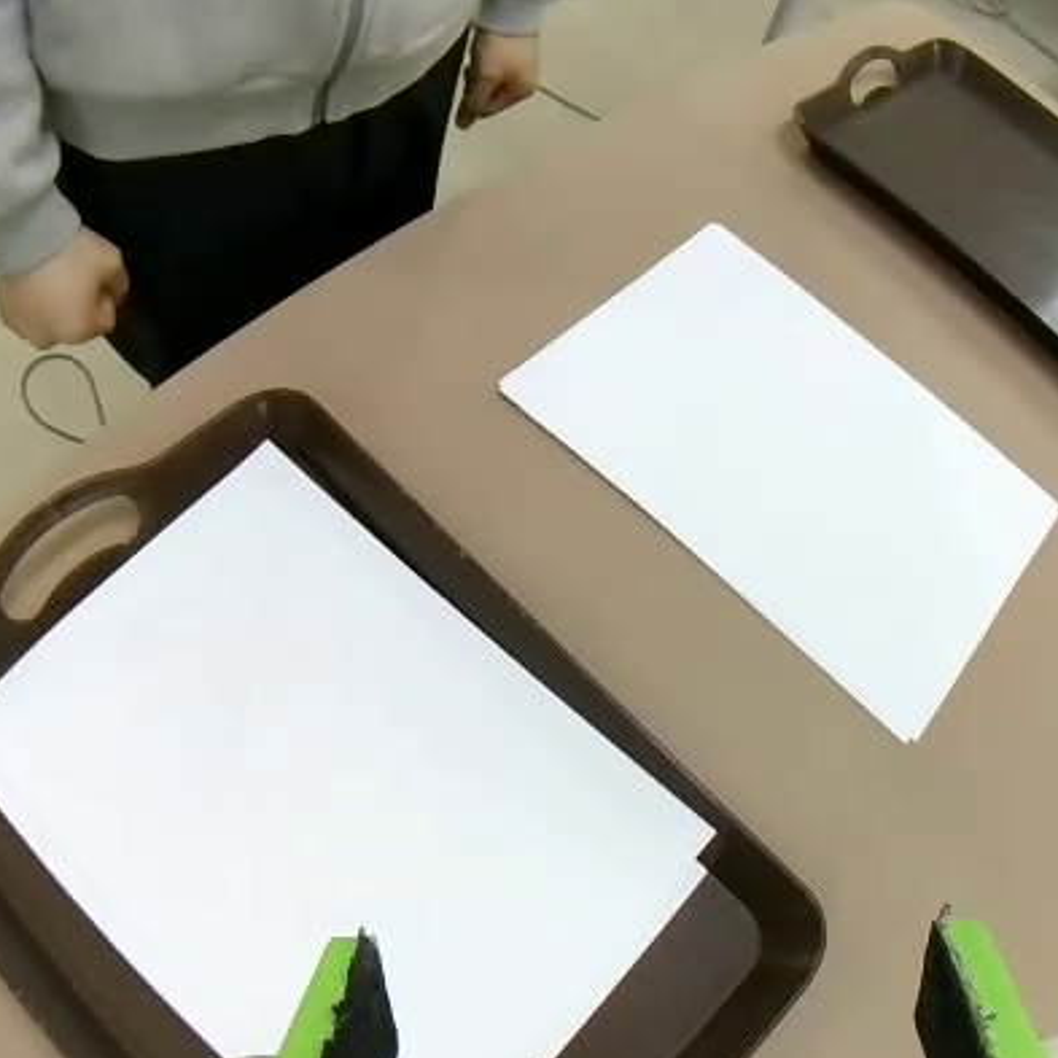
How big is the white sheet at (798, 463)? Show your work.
Actual size ≈ 29.6 cm
Endpoints: (610, 300), (986, 627)
Apparent size = √((986 - 610)² + (627 - 300)²) = 498 px
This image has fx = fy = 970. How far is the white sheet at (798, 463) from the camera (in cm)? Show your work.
Distance from the camera = focal length · actual size / apparent size = 970 · 29.6 / 498 = 57.7 cm
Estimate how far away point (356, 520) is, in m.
0.467
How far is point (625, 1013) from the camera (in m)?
0.414
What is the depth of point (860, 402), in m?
0.579
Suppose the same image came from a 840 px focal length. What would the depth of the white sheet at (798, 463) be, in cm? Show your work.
Distance from the camera = focal length · actual size / apparent size = 840 · 29.6 / 498 = 49.9 cm
